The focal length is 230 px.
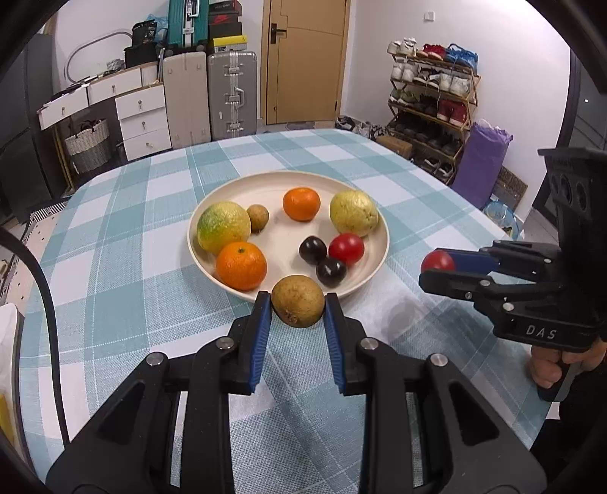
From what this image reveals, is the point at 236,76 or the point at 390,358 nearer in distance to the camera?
the point at 390,358

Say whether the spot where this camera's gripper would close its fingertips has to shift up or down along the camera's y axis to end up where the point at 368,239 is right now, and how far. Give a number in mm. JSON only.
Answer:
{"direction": "up", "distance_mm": 34}

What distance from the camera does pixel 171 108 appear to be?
1269 millimetres

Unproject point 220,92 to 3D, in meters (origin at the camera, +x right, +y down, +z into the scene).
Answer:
(-0.553, -1.044, 1.367)

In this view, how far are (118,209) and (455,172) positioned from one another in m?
2.001

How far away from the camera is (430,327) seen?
0.192m

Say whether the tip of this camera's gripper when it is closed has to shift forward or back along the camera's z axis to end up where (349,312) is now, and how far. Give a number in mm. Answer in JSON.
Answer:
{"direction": "forward", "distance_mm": 75}

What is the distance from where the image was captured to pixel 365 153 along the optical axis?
0.512 metres

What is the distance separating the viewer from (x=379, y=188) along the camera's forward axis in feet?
1.268

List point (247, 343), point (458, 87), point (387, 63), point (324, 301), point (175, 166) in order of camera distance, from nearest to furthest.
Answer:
1. point (247, 343)
2. point (324, 301)
3. point (175, 166)
4. point (458, 87)
5. point (387, 63)

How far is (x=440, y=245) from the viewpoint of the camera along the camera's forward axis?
28.3 centimetres

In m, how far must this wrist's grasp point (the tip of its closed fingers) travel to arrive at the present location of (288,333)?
0.074

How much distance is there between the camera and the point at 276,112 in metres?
2.165

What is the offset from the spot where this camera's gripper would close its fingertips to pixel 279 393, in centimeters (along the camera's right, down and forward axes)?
(-1.3, 8.2, 1.7)

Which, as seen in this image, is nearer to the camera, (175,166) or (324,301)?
(324,301)

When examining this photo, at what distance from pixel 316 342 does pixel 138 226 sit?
278 mm

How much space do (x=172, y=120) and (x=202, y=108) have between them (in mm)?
229

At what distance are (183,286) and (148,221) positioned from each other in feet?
0.458

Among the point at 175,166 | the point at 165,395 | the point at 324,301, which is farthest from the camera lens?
the point at 175,166

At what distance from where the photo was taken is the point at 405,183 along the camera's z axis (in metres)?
0.414

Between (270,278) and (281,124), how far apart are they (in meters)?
2.393

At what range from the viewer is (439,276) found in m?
0.131

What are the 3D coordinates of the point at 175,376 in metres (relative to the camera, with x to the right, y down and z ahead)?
(-0.043, 0.048, 0.063)

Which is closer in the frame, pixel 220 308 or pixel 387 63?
pixel 220 308

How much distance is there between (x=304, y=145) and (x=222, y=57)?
4.446ft

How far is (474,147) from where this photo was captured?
3.911 ft

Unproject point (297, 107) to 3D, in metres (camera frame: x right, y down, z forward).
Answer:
(0.004, -1.407, 2.233)
